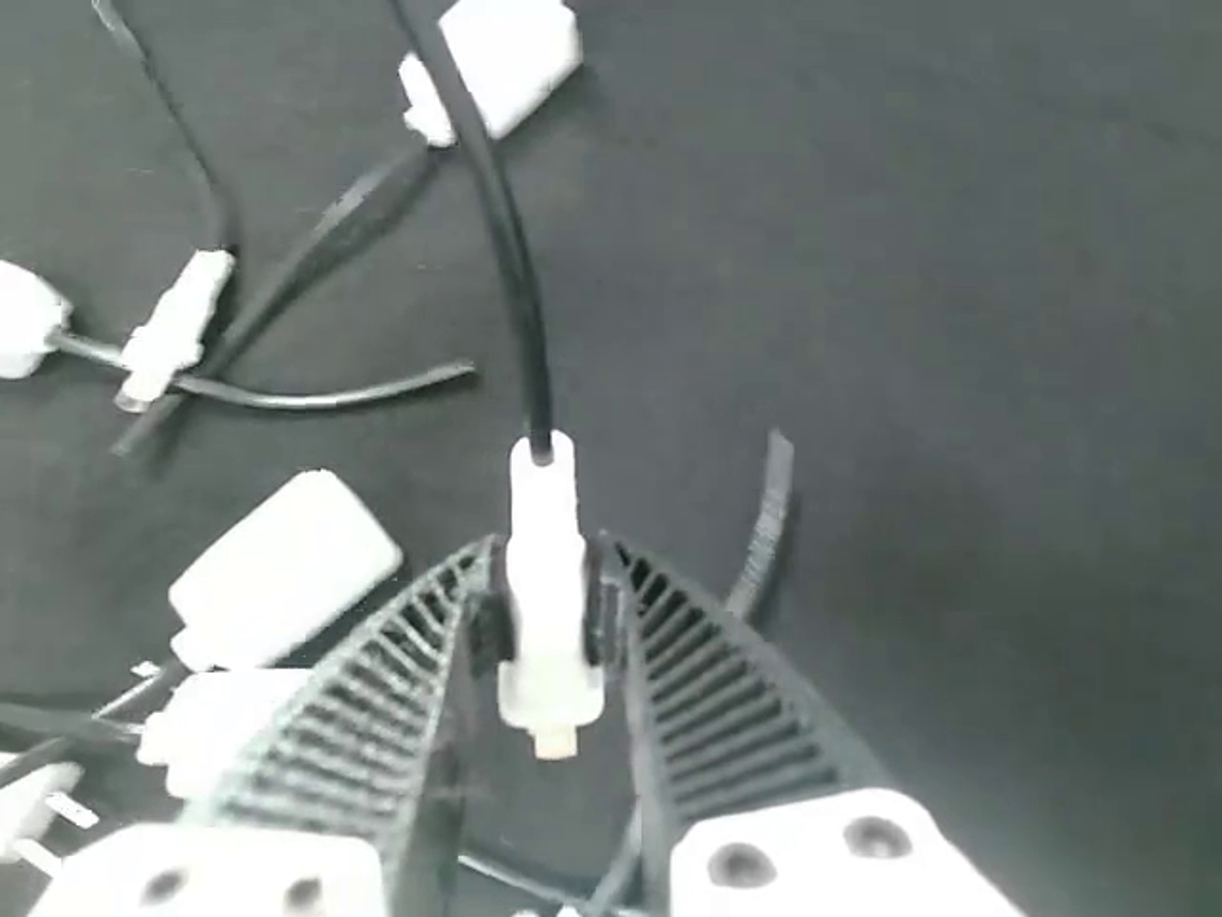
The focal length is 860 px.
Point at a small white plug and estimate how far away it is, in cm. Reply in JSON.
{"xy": [163, 348], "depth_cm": 24.5}
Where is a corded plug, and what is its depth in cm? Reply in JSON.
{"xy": [294, 564], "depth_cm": 21.8}
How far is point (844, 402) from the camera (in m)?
0.236
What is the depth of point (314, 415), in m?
0.251
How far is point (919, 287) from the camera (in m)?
0.244
